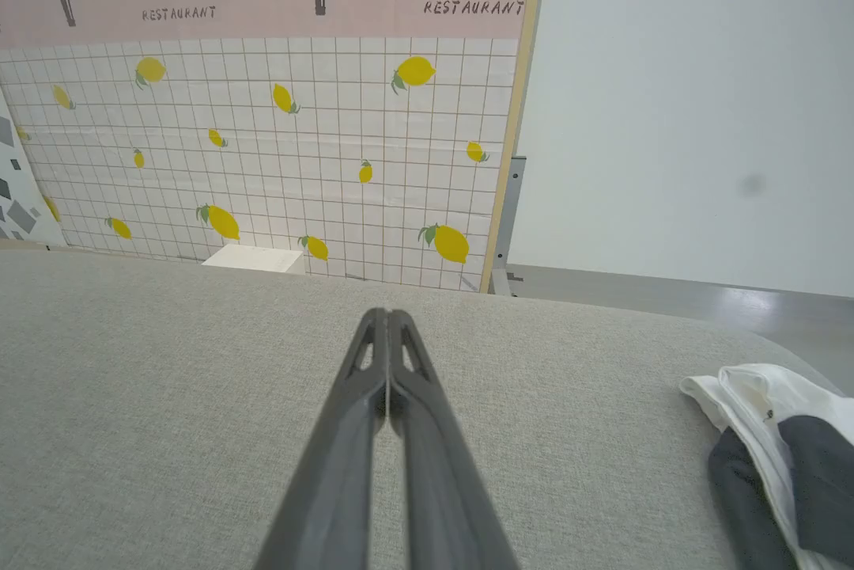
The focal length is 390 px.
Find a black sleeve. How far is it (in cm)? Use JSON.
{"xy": [757, 543], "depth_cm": 19.1}
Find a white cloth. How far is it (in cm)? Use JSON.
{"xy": [757, 394], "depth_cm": 25.1}
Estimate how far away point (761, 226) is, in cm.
91.4
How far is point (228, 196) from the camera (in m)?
0.995
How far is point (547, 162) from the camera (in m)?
0.953
